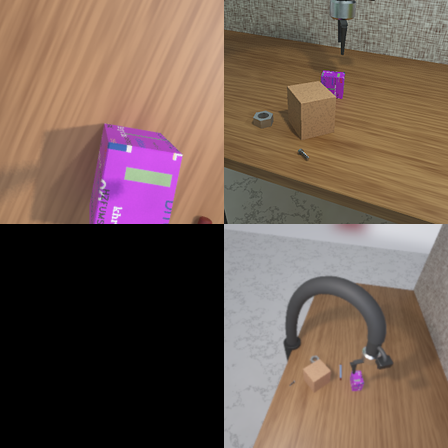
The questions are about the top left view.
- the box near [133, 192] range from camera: 19.3 cm
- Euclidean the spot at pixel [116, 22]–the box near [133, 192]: 11.6 cm
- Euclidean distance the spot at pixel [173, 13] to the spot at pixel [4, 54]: 12.0 cm
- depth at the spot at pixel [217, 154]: 25.8 cm
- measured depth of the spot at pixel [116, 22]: 24.1 cm
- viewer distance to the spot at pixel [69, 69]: 24.3 cm
